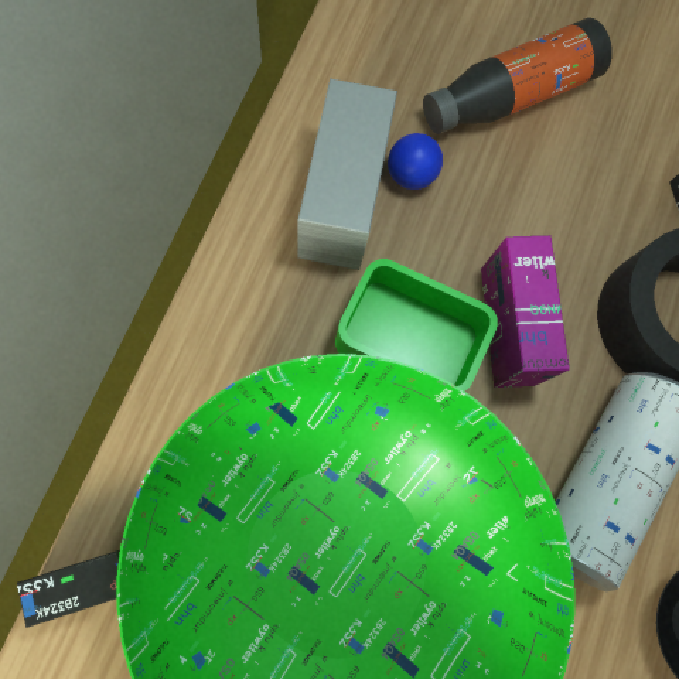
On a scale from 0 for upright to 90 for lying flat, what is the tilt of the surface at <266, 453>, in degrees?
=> 53°
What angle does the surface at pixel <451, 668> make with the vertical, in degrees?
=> 52°
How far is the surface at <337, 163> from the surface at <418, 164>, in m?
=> 0.070 m
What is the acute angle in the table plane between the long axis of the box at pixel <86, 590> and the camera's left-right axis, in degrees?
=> 18°
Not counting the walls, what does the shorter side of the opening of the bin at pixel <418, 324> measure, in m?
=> 0.056 m
